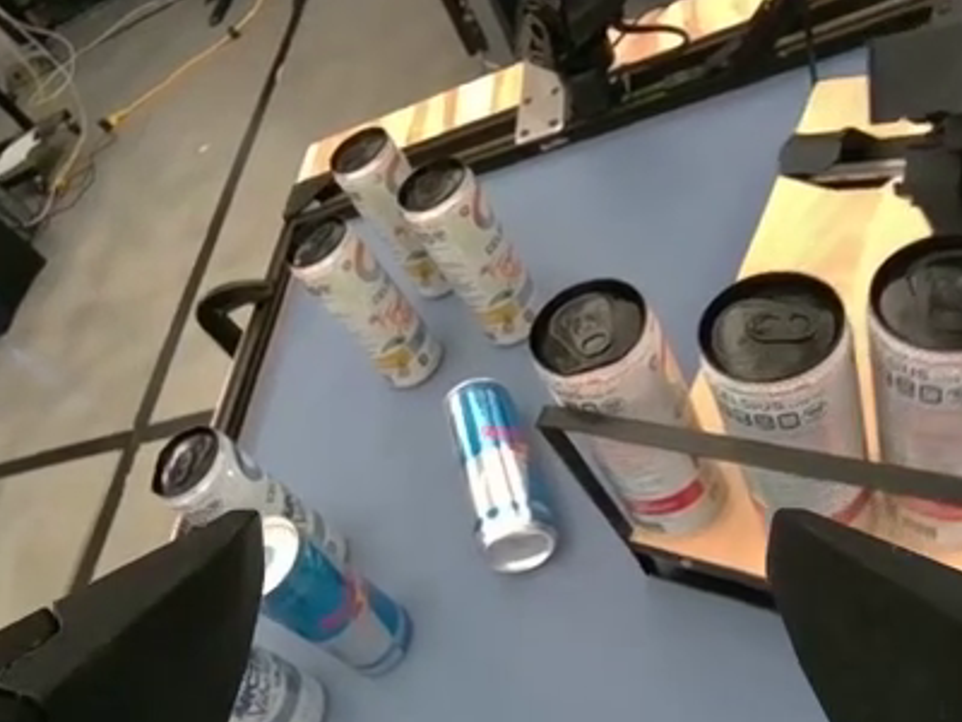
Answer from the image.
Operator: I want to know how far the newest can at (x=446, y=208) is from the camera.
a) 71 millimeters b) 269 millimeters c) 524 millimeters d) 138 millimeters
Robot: c
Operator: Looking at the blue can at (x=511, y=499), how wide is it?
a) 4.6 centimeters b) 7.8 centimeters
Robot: a
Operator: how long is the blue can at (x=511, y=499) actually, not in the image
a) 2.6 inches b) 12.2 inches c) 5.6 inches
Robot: c
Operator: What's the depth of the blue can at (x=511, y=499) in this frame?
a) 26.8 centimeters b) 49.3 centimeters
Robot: b
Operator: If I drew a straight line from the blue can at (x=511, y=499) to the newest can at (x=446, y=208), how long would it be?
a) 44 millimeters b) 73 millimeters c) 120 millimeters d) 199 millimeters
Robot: d
